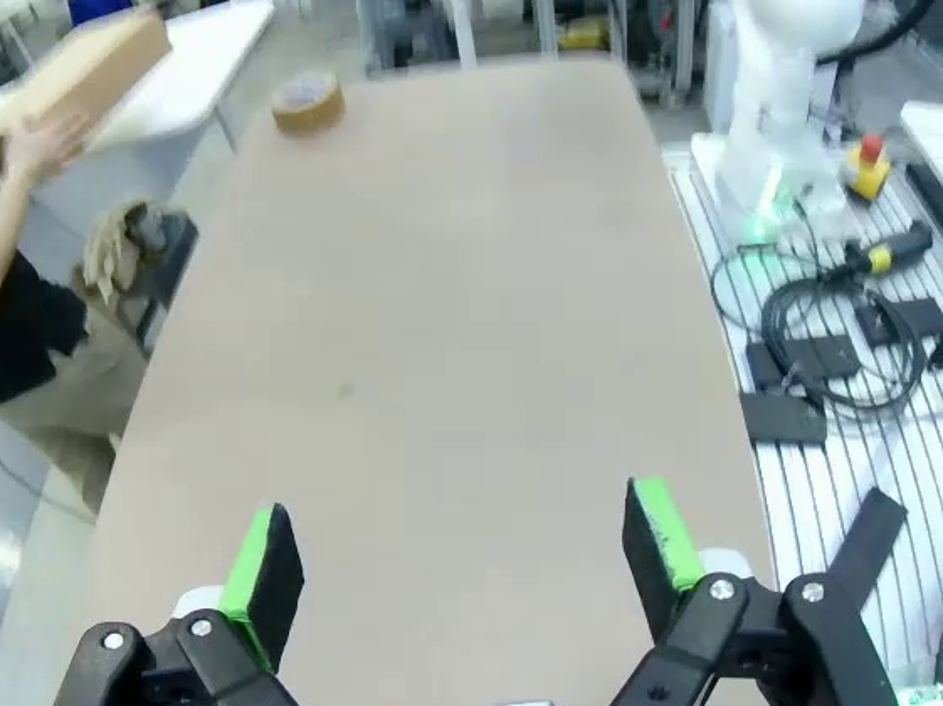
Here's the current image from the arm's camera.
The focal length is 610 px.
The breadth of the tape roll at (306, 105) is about 10.5 centimeters.
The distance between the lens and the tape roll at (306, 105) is 84.4 centimeters.
